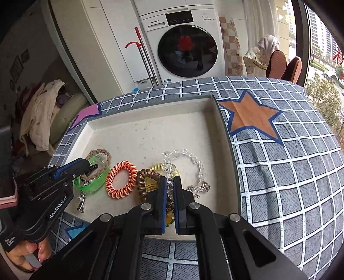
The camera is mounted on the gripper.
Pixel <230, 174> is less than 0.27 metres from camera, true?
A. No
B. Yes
B. Yes
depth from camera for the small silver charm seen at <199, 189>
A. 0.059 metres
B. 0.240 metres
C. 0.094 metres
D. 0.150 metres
D. 0.150 metres
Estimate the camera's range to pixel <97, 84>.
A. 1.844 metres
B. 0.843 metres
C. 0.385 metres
B. 0.843 metres
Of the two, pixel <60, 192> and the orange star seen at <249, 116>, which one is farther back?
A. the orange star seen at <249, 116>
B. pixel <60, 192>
A. the orange star seen at <249, 116>
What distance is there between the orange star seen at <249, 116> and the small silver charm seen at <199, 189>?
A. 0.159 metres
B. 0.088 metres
A. 0.159 metres
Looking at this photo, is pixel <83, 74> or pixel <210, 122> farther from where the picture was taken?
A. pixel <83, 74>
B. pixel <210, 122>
A. pixel <83, 74>
